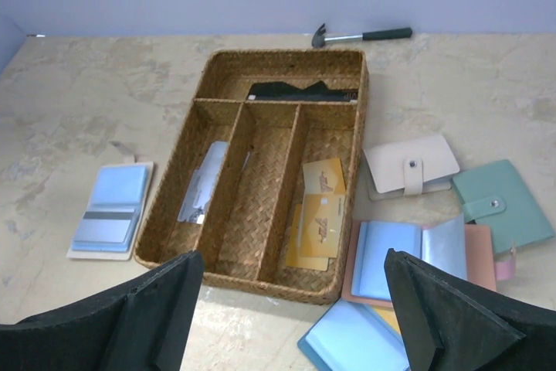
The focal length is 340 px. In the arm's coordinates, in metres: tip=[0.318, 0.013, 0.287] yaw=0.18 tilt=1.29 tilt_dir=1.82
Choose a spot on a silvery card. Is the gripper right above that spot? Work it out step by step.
Silvery card: at (205, 182)
Spot straight below the gripper: (343, 344)
Offset right in the picture: about -0.187 m
Offset up in the picture: about 0.225 m
Picture right, in the arm's axes = (cos(yaw), sin(yaw)) = (cos(0.18), sin(0.18)) = (0.984, 0.179)
Picture up, in the arm's axes = (-sin(yaw), cos(yaw)) = (-0.179, 0.984)
Move = offset right * picture right + offset up * picture up = -0.187 * (0.984, 0.179) + 0.225 * (-0.179, 0.984) = (-0.224, 0.188) m
Target = tip + move = (0.318, 0.013) + (-0.224, 0.188) = (0.094, 0.201) m
Distance to move = sqrt((-0.224)^2 + 0.188^2) = 0.292 m
Lined up (within 0.02 m)? 0.292 >= 0.02, so no
